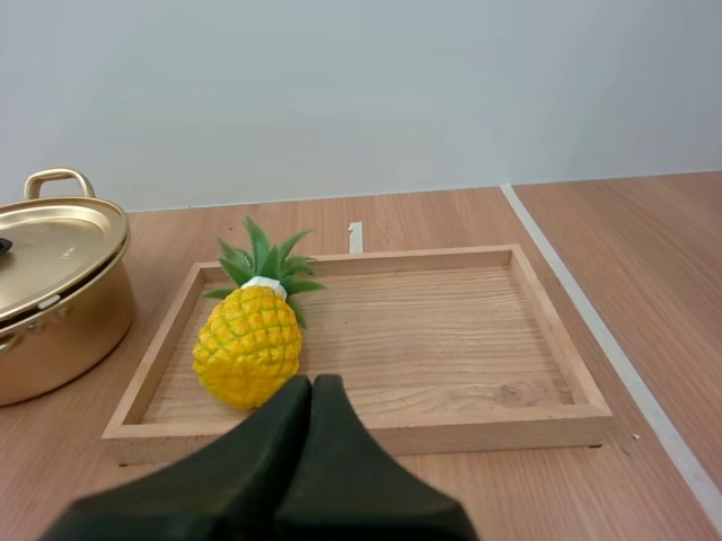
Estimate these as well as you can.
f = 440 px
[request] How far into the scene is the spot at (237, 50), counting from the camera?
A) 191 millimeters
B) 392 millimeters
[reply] B)
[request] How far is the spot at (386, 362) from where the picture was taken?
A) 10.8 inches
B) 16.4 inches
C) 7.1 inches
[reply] A)
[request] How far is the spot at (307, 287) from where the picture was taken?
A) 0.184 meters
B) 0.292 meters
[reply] B)
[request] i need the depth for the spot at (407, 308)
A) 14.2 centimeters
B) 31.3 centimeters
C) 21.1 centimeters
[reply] B)
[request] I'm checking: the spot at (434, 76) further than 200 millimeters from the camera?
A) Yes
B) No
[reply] A)
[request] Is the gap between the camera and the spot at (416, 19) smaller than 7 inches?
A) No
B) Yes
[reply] A)
